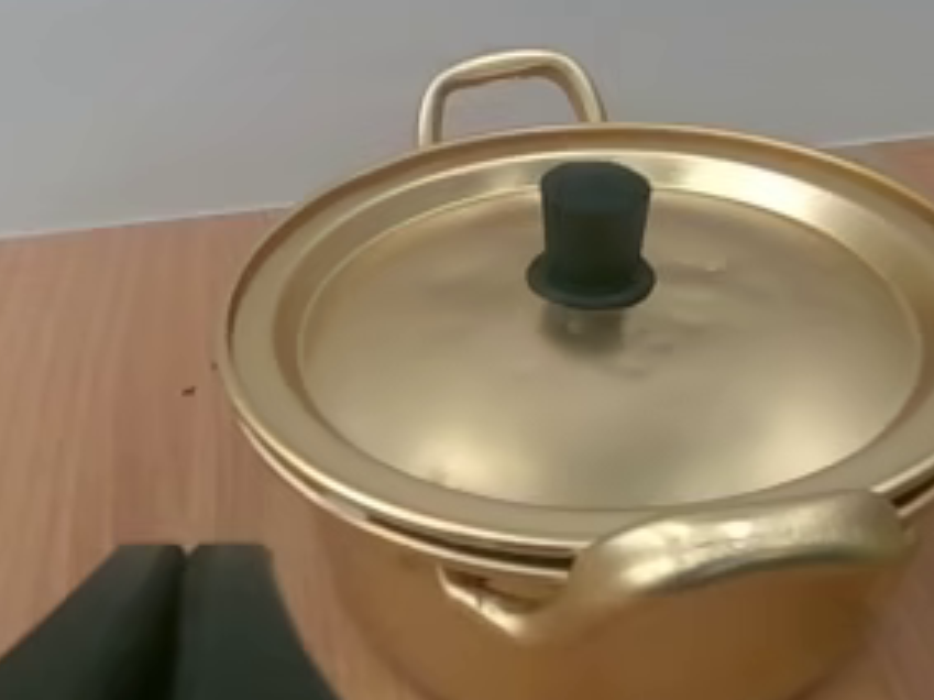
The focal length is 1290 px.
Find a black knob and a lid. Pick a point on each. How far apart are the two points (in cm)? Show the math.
Black knob: at (592, 199), depth ≈ 26.7 cm
Lid: at (549, 338), depth ≈ 26.8 cm
Difference in the image plane ≈ 3.0 cm
Depth difference = 26.8 - 26.7 = 0.1 cm
Distance = √(difference in the image plane² + depth difference²) = √(3.0² + 0.1²) = 3.0 cm
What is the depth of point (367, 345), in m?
0.28
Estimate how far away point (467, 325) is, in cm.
27.8
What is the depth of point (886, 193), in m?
0.31
